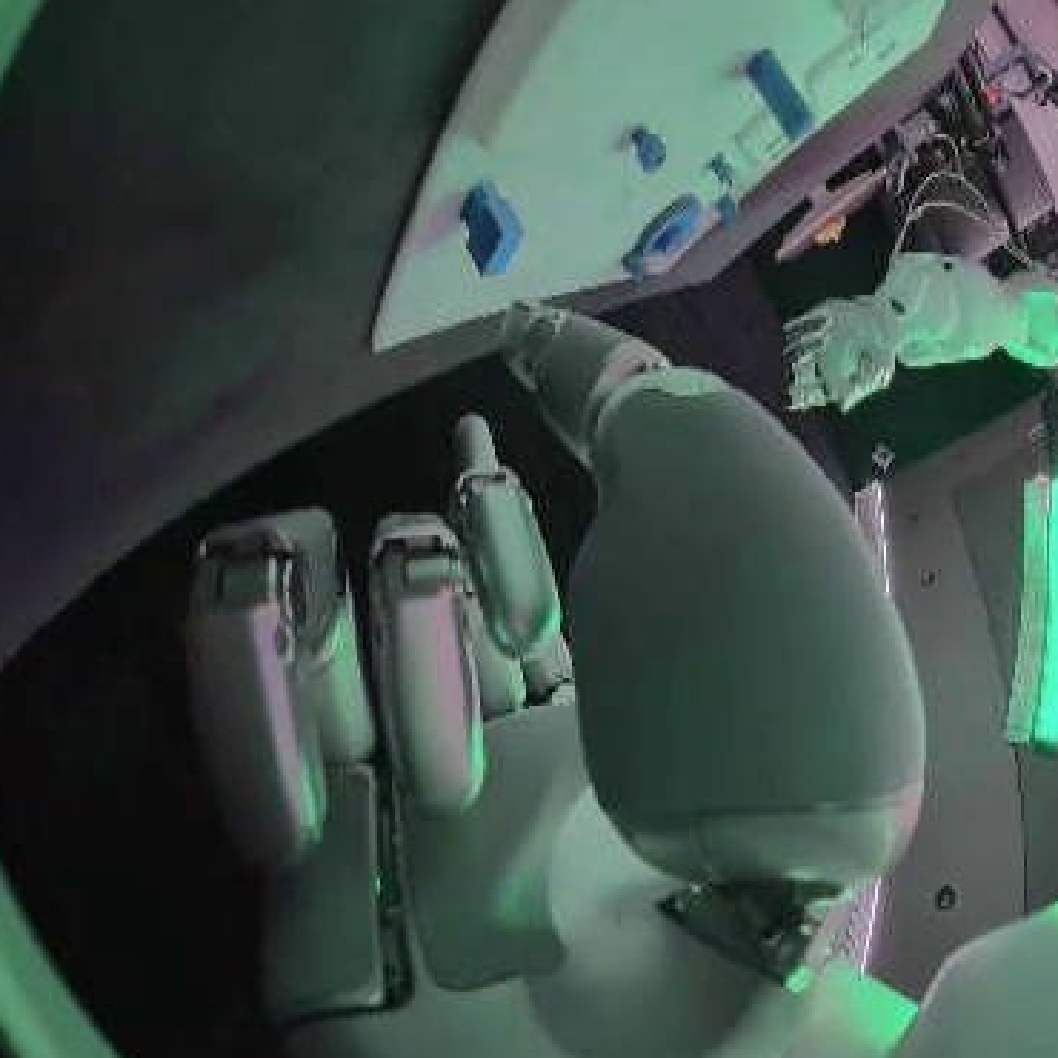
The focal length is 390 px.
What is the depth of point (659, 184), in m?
0.233
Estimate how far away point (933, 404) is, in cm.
202.3
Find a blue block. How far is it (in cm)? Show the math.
Location: (496, 233)
Endpoints: (481, 183), (503, 269)
Apparent size = √((503 - 481)² + (269 - 183)²) = 89 px
Actual size ≈ 3.0 cm
Depth = focal length × actual size / apparent size = 390 × 3.0 / 89 = 13.1 cm
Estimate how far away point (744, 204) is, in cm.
41.1
